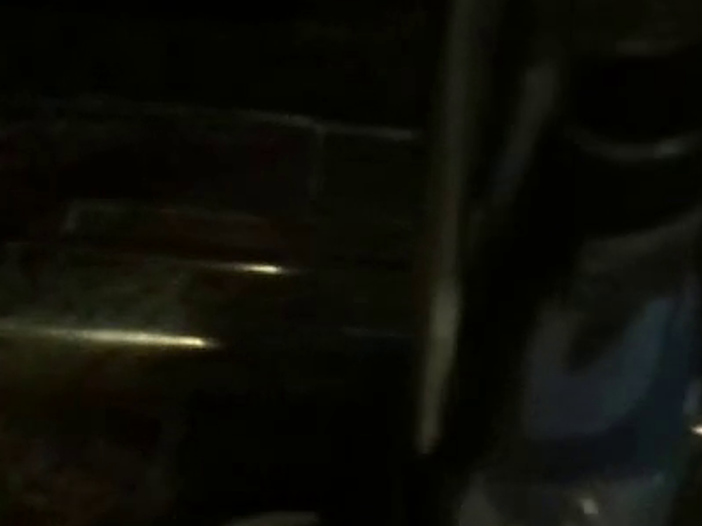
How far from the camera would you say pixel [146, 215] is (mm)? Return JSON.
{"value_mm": 357}
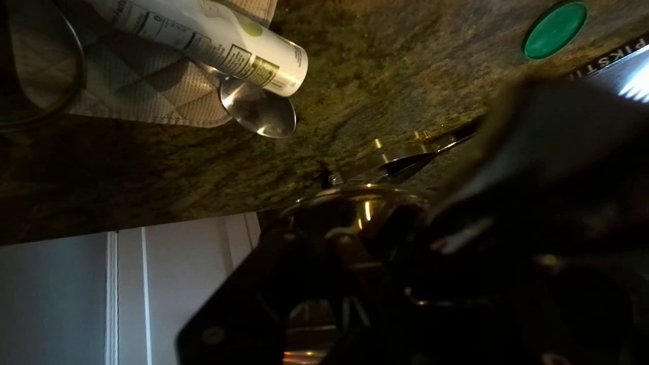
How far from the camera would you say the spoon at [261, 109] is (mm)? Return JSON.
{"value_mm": 431}
